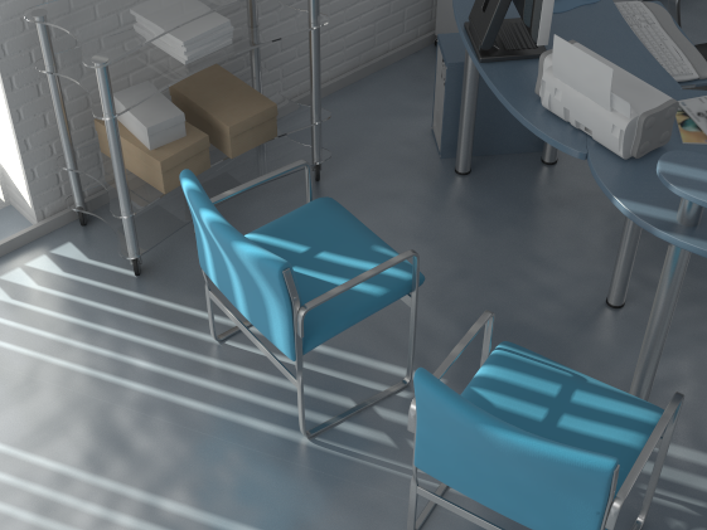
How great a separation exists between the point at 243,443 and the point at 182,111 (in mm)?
1100

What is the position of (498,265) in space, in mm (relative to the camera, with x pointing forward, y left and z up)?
(3835, -496, -1)

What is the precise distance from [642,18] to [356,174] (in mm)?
1169

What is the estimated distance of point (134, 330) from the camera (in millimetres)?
3591

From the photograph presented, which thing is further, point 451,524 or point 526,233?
point 526,233

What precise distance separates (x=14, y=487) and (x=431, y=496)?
47.0 inches

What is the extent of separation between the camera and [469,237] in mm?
3943

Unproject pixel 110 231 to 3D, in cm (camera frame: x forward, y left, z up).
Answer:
(396, 86, 12)

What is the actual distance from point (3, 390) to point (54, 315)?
13.5 inches

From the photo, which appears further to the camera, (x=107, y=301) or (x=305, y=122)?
(x=305, y=122)

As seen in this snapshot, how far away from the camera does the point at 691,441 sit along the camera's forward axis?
10.7 feet

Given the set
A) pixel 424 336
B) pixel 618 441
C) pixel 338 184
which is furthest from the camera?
pixel 338 184

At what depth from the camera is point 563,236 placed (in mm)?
3950

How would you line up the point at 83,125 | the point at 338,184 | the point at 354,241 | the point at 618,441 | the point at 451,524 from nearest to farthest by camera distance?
the point at 618,441
the point at 451,524
the point at 354,241
the point at 83,125
the point at 338,184

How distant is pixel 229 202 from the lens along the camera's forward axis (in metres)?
4.08

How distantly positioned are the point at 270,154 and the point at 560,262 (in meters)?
1.12

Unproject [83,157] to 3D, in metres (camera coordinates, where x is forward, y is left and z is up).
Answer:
(3.78, 0.91, 0.36)

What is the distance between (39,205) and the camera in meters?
3.90

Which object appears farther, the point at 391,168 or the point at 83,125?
the point at 391,168

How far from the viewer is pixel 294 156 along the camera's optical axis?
13.4 ft

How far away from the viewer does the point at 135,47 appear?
3.26 m

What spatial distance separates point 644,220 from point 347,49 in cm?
207

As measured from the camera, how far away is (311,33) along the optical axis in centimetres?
374
